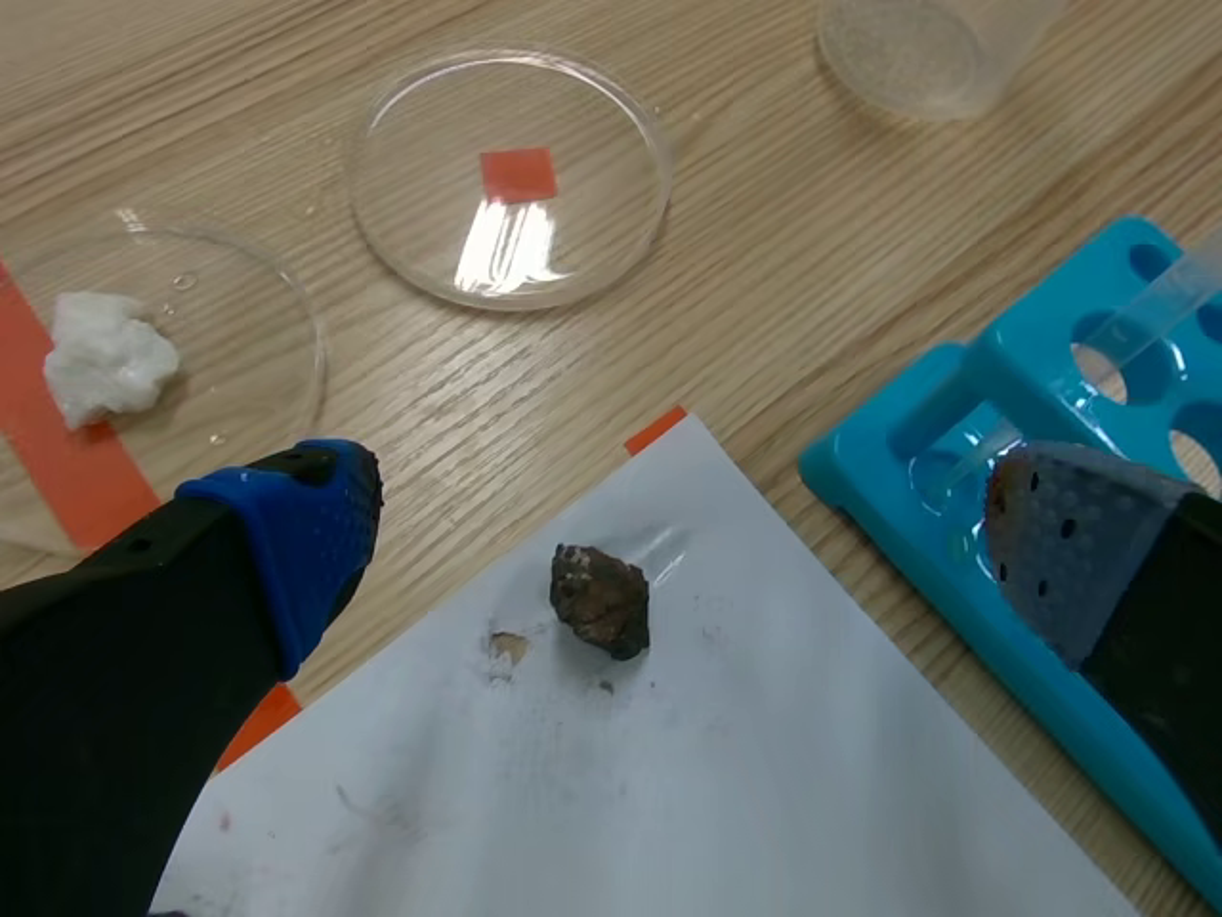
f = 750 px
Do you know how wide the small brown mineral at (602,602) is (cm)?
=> About 2.1 cm across.
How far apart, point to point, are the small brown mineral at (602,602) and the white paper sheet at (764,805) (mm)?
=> Just about 58 mm.
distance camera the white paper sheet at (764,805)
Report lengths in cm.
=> It's 16.4 cm away.
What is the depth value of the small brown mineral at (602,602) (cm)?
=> The depth is 15.7 cm.
